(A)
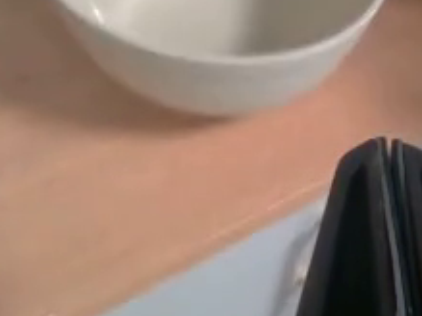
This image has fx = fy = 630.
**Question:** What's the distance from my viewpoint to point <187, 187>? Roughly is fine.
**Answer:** 11 inches

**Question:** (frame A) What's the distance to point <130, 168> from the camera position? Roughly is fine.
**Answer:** 11 inches

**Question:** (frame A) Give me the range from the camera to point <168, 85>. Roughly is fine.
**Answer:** 10 inches

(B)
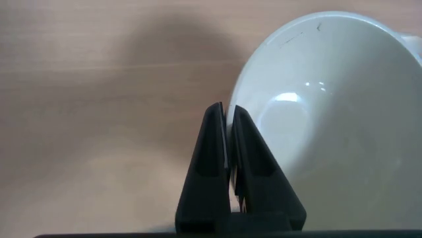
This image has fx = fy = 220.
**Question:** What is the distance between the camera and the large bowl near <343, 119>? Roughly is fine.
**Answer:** 7 inches

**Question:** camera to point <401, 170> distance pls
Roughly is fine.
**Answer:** 6 inches

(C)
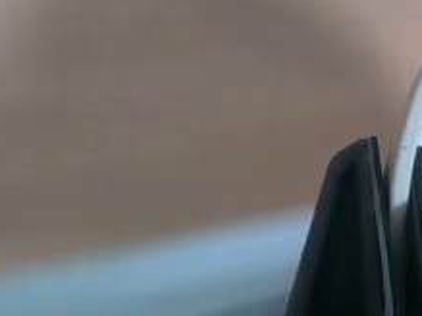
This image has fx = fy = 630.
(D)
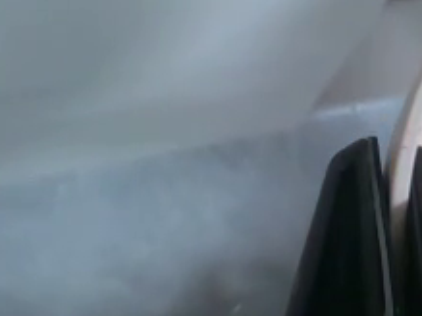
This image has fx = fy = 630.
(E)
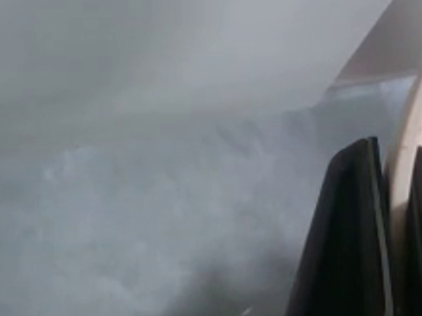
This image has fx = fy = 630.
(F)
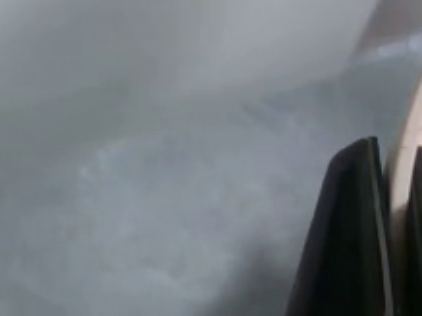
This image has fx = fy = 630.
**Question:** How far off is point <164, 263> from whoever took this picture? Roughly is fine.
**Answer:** 29 inches

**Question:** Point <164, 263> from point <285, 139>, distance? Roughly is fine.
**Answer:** 8 inches

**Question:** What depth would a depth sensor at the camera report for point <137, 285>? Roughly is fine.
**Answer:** 29 inches

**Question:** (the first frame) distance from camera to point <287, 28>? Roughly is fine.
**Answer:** 13 inches

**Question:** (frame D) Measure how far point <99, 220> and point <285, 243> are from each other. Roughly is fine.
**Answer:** 10 inches

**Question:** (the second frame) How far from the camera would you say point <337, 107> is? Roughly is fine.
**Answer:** 7 inches

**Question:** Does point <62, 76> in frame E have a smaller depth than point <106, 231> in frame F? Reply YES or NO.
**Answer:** YES

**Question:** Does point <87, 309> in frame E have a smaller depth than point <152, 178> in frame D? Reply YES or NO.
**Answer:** YES

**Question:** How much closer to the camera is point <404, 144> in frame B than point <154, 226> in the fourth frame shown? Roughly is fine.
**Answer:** 28 inches

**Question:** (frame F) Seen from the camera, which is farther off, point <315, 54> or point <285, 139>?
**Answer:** point <285, 139>

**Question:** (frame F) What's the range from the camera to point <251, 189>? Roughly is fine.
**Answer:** 29 inches

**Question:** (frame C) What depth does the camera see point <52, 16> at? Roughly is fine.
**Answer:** 11 inches

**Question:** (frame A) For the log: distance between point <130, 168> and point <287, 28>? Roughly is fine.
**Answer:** 4 inches

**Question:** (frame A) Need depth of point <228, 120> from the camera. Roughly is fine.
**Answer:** 12 inches

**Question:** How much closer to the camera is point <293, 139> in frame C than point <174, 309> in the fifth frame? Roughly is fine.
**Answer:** 19 inches

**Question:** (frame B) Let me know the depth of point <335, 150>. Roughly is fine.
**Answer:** 7 inches

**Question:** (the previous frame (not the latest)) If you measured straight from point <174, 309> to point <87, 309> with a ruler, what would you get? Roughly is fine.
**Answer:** 4 inches

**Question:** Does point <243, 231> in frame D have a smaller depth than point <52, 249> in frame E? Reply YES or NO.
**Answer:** NO

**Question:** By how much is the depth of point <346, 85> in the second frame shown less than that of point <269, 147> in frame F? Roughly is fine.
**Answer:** 22 inches

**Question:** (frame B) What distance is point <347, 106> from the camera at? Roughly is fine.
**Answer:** 7 inches

